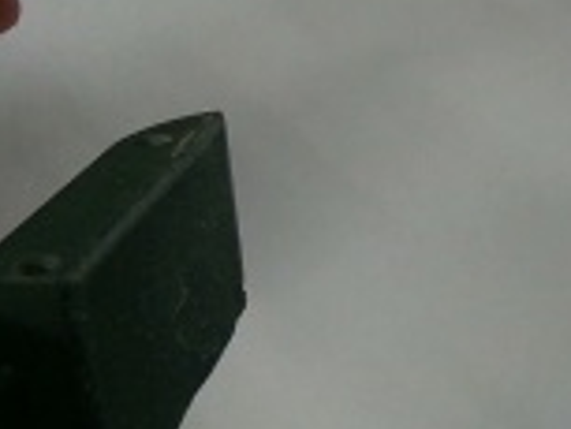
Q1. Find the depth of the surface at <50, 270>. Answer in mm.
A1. Roughly 77 mm.

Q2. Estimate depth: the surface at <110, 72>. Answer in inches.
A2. Roughly 11.7 in.

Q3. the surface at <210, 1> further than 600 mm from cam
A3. Nope.

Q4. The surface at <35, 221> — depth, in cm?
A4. Roughly 8.5 cm.

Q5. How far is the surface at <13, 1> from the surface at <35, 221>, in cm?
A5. Roughly 15.5 cm.

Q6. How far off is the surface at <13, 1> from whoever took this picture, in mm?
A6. Roughly 224 mm.

